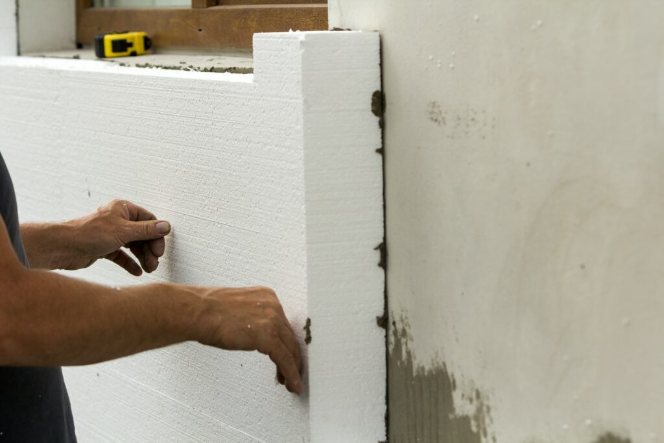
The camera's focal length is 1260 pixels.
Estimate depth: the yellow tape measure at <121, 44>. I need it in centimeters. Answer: roughly 171.5 cm
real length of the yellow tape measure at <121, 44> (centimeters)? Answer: roughly 7.8 cm
